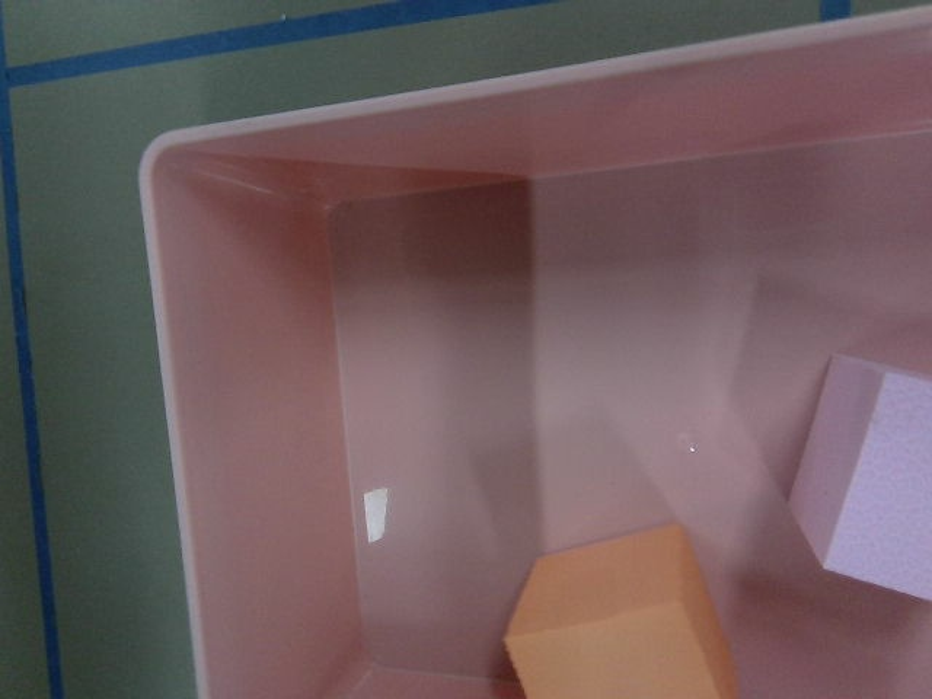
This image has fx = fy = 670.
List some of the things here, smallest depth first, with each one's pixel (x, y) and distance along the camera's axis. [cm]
1. purple foam block: [861, 497]; 19.5 cm
2. orange foam block: [634, 616]; 22.4 cm
3. pink plastic bin: [417, 350]; 29.8 cm

